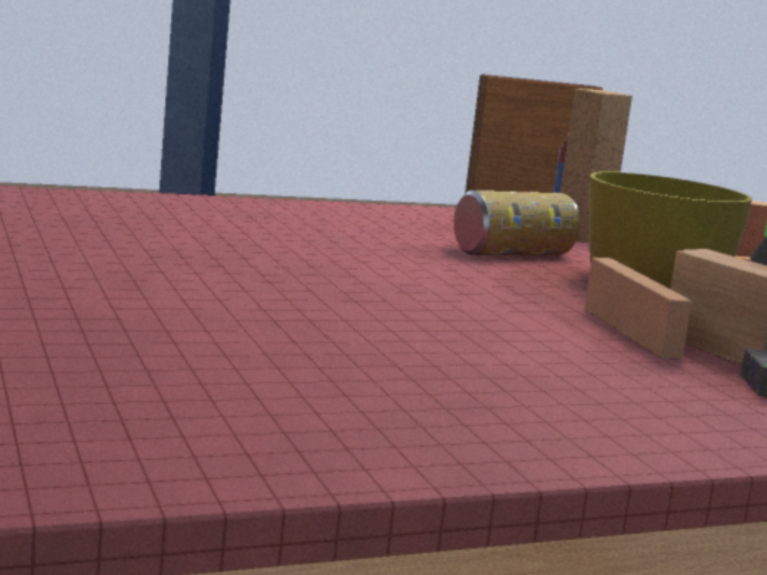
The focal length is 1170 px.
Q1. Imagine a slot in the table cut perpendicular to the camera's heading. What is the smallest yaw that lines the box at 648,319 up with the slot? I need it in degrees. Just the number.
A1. 74

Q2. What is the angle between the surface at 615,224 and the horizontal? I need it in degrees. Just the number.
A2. 82

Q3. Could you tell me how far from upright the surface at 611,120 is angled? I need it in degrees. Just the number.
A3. 0

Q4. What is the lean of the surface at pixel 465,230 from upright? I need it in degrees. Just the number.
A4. 0

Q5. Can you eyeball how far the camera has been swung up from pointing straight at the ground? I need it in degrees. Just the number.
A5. 76

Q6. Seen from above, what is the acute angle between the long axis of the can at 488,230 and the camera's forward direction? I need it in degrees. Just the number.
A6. 61

